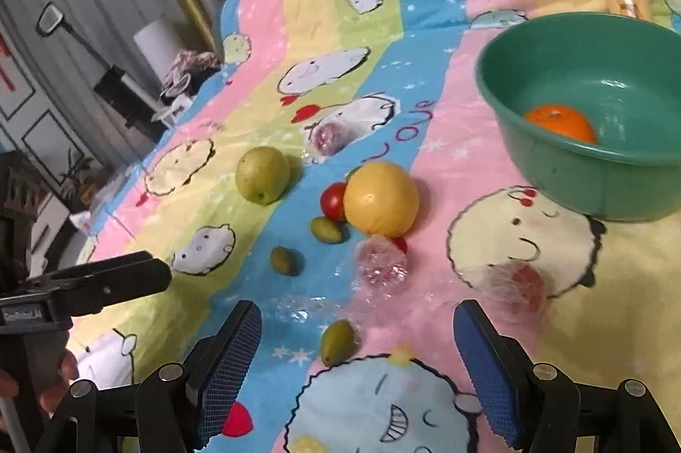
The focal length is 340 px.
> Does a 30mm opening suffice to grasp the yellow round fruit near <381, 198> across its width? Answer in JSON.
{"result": false}
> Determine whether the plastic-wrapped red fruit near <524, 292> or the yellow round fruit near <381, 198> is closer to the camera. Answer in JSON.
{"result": "plastic-wrapped red fruit"}
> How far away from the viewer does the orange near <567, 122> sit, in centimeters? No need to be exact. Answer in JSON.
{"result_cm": 19}
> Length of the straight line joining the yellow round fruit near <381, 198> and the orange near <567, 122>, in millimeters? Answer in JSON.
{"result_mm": 137}
